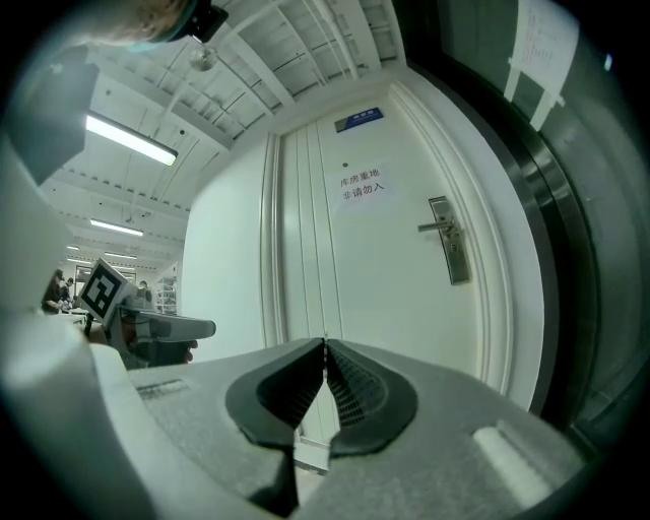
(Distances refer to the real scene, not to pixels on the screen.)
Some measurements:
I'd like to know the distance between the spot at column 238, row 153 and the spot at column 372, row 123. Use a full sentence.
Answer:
The distance separating the spot at column 238, row 153 and the spot at column 372, row 123 is roughly 126.2 cm.
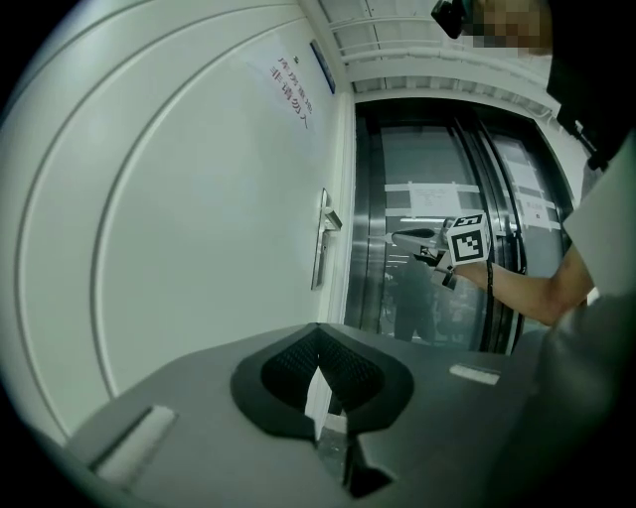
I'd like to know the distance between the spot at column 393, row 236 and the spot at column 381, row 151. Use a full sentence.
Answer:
The distance separating the spot at column 393, row 236 and the spot at column 381, row 151 is roughly 104.1 cm.
